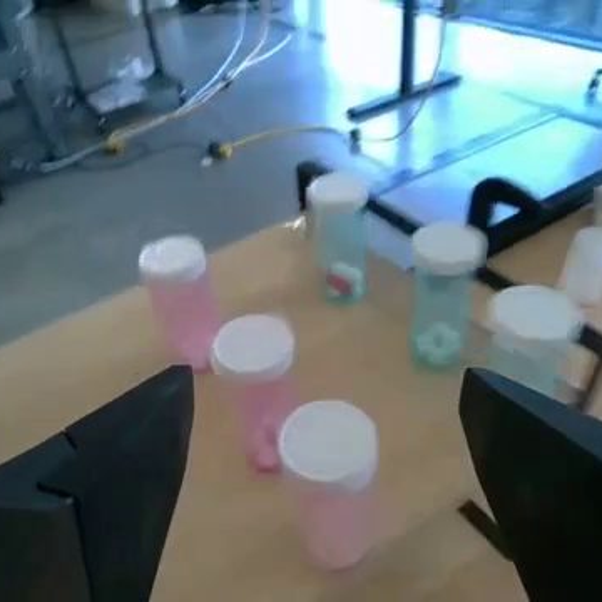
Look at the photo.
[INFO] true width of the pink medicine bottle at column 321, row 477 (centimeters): 2
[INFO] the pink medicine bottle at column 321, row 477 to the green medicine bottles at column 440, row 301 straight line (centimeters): 11
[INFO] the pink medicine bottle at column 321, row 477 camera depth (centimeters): 14
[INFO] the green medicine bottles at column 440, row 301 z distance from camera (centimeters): 22
